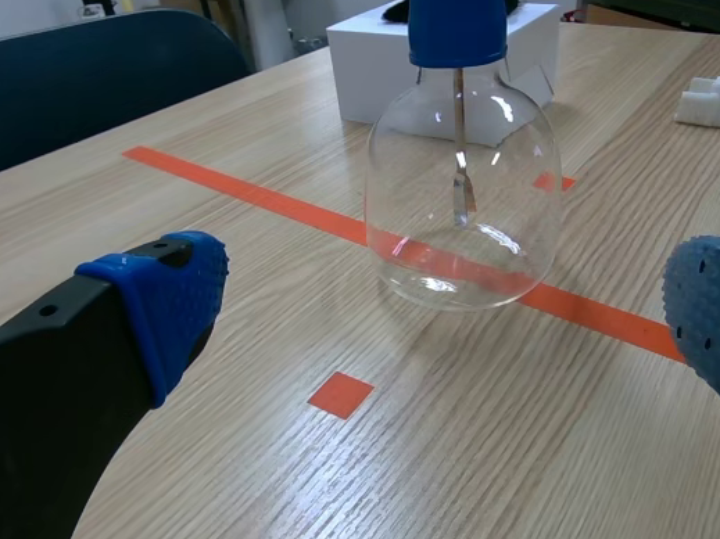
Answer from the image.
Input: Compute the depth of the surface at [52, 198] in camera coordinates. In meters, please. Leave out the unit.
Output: 0.401
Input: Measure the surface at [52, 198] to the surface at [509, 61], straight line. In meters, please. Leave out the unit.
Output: 0.340
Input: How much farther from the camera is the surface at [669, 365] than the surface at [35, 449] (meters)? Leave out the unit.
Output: 0.147
